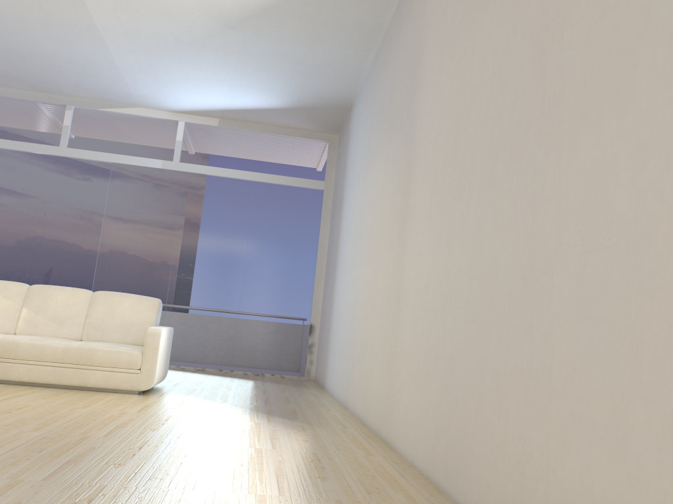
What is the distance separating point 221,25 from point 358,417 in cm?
398

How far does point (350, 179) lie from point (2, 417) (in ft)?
14.5

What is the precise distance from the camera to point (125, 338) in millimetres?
5385

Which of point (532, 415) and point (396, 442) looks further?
point (396, 442)

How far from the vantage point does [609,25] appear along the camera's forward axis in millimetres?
1690

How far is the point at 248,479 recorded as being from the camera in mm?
2484

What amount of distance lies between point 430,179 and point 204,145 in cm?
676

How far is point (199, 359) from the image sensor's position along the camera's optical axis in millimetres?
7986

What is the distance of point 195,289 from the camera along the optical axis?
8.10 meters

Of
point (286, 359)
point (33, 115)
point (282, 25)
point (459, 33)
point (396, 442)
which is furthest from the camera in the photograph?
point (33, 115)

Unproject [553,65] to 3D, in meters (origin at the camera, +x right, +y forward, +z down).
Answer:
(0.75, 2.01, -0.64)

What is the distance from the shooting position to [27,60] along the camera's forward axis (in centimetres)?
707

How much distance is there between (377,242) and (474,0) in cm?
218

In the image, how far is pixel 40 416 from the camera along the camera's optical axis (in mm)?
3465

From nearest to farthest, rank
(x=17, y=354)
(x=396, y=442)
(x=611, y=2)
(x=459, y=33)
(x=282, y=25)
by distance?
(x=611, y=2)
(x=459, y=33)
(x=396, y=442)
(x=17, y=354)
(x=282, y=25)

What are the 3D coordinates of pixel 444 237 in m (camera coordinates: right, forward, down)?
(0.56, 3.00, -0.07)

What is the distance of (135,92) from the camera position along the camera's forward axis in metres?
7.74

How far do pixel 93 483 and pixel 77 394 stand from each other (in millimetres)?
2614

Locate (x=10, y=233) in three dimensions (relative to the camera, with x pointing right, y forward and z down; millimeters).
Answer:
(-6765, 12108, -389)

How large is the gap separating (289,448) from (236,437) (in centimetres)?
37

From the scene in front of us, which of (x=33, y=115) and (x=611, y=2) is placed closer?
(x=611, y=2)

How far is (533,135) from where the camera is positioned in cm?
211

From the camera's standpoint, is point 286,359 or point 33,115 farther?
point 33,115
